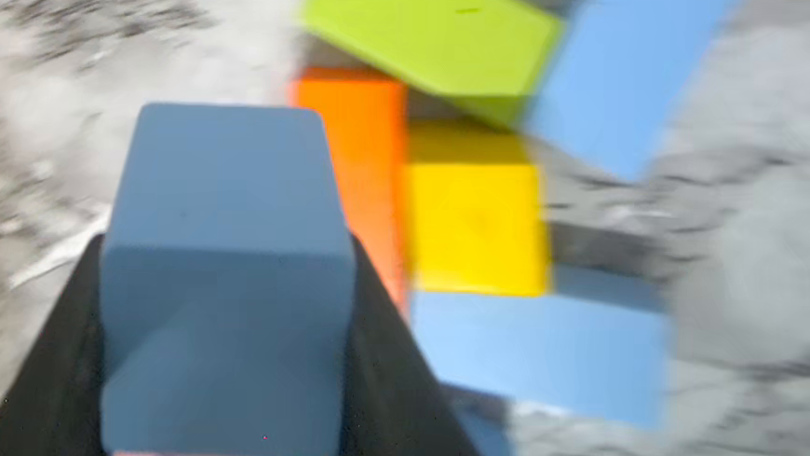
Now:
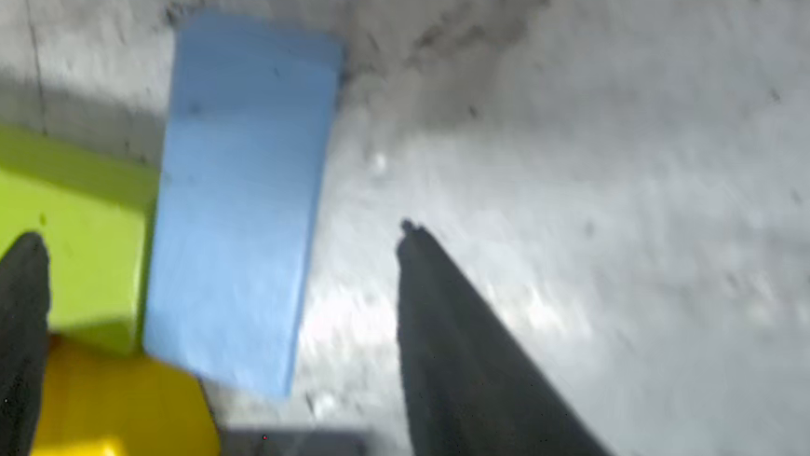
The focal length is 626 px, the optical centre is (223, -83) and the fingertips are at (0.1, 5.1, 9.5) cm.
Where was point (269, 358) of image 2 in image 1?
[633, 150]
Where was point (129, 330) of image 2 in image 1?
[513, 109]
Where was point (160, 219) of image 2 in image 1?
[574, 31]
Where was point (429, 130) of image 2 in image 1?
[772, 23]
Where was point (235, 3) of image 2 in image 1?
out of view
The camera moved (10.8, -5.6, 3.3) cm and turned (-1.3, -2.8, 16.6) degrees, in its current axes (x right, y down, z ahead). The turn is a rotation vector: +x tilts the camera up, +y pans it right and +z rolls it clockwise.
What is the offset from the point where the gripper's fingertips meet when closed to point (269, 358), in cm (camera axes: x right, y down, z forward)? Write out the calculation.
In image 1: (633, 150)
Lens distortion: small
Corrected for the turn = (633, 150) rotated by (1.3, 2.8, -16.6) degrees = (725, 8)
Parallax in x = 725 − 269 = 456 px
Pixels from centre = 725 − 223 = 502 px
Depth = (focal length × move right − pixels from centre × move ahead) ÷ parallax = (626 × 10.8 − 502 × 3.3) ÷ 456 = (6760.8 − 1656.6) ÷ 456 = 5104.2 ÷ 456 = 11.2 cm
Right of the camera ≈ 0.8 cm
Down from the camera ≈ 7.4 cm
Offset = (right, down, depth) − fingertips = (0.8, 7.4, 11.2) − (0.1, 5.1, 9.5) = (0.7, 2.3, 1.7) cm
Between the fingers? no
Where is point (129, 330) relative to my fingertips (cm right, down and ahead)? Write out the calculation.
In image 1: (513, 109)
Lens distortion: small
Corrected for the turn = (513, 109) rotated by (1.3, 2.8, -16.6) degrees = (591, 2)
Parallax in x = 591 − 129 = 462 px
Pixels from centre = 591 − 223 = 368 px
Depth = (focal length × move right − pixels from centre × move ahead) ÷ parallax = (626 × 10.8 − 368 × 3.3) ÷ 462 = (6760.8 − 1214.4) ÷ 462 = 5546.4 ÷ 462 = 12.0 cm
Right of the camera ≈ -1.8 cm
Down from the camera ≈ 7.4 cm
Offset = (right, down, depth) − fingertips = (-1.8, 7.4, 12.0) − (0.1, 5.1, 9.5) = (-1.9, 2.3, 2.5) cm
Between the fingers? no
